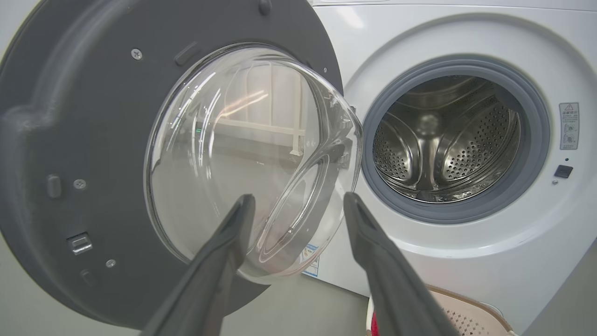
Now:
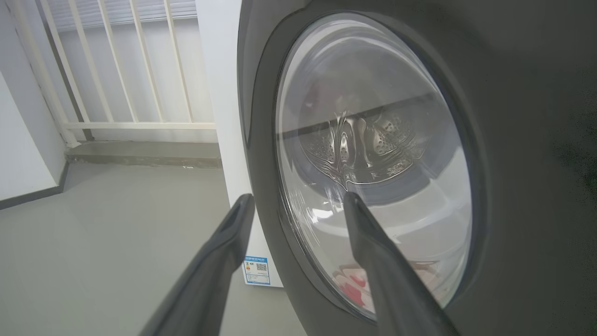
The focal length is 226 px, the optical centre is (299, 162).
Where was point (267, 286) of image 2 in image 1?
[313, 281]
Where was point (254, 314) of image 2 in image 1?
[299, 301]
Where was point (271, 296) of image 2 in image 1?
[316, 290]
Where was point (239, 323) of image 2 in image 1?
[285, 304]
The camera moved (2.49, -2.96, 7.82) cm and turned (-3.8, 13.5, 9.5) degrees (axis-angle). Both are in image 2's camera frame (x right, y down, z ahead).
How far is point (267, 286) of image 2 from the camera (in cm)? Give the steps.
Same point in image 1: (313, 281)
Lens distortion: small
Without the rotation = (313, 281) rotated by (3.8, -13.5, -9.5) degrees = (278, 263)
Shift in y = 263 − 286 = -23 px
Pixels from centre = 263 − 162 = 101 px
Depth = (focal length × move down − pixels from centre × move ahead) / shift = (226 × (-2.96) − 101 × 7.82) / (-23) = (-668.96 − 789.82) / (-23) = -1458.78 / (-23) = 63.4 cm
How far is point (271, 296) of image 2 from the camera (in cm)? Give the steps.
Same point in image 1: (316, 290)
Lens distortion: small
Without the rotation = (316, 290) rotated by (3.8, -13.5, -9.5) degrees = (282, 271)
Shift in y = 271 − 296 = -25 px
Pixels from centre = 271 − 162 = 109 px
Depth = (focal length × move down − pixels from centre × move ahead) / shift = (226 × (-2.96) − 109 × 7.82) / (-25) = (-668.96 − 852.38) / (-25) = -1521.34 / (-25) = 60.9 cm
